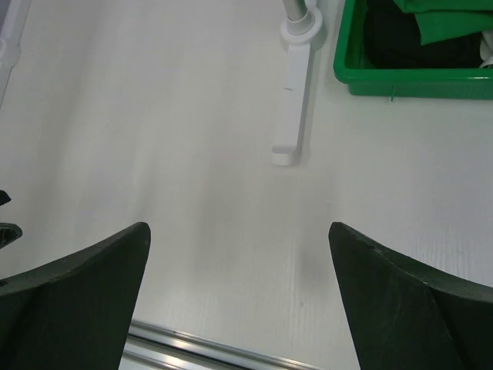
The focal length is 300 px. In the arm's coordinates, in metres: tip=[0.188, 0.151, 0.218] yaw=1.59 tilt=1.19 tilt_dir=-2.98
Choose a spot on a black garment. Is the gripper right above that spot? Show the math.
Black garment: at (393, 36)
Where the gripper would land: (305, 256)
Offset right in the image ≈ 0.110 m
Offset up in the image ≈ 0.203 m
Image right, in the arm's axes = (cos(yaw), sin(yaw)) = (cos(1.59), sin(1.59)) = (-0.019, 1.000)
Image up, in the arm's axes = (-sin(yaw), cos(yaw)) = (-1.000, -0.019)
Move = offset right × image right + offset up × image up = 0.110 × (-0.019, 1.000) + 0.203 × (-1.000, -0.019) = (-0.205, 0.106) m
Target = tip + move = (0.188, 0.151) + (-0.205, 0.106) = (-0.017, 0.257) m
Length of the move = √((-0.205)² + 0.106²) = 0.231 m
Lined up (within 0.02 m)? 0.231 ≥ 0.02, so no
